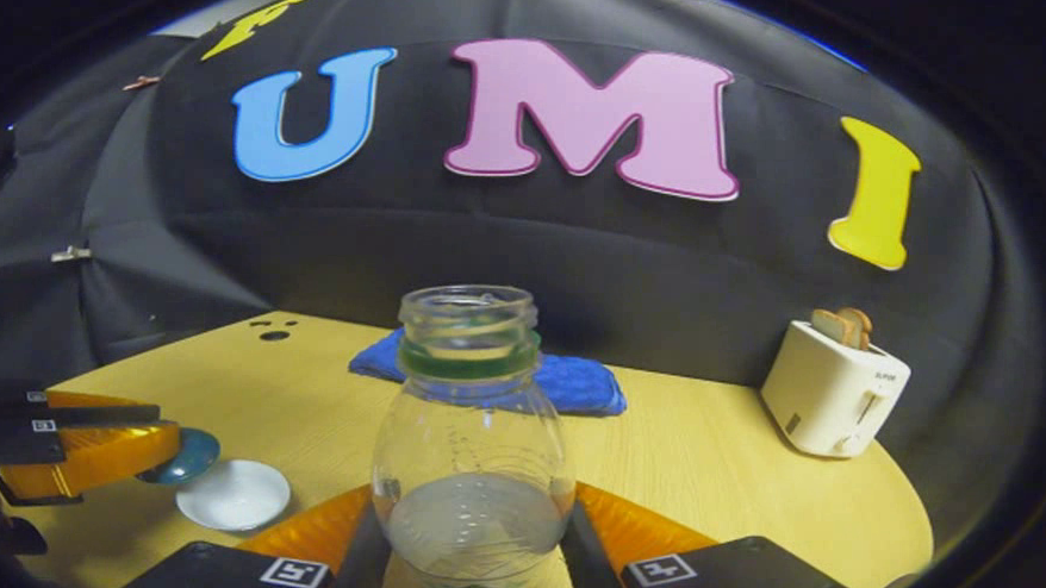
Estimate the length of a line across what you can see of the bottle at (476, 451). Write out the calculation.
Actual size ~ 5.4 cm
Opposite edges: (375, 451), (564, 451)
Size in pixels = 564 - 375 = 189 px
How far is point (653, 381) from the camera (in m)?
0.503
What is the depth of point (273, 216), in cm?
51.3
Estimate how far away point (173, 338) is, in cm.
57.9
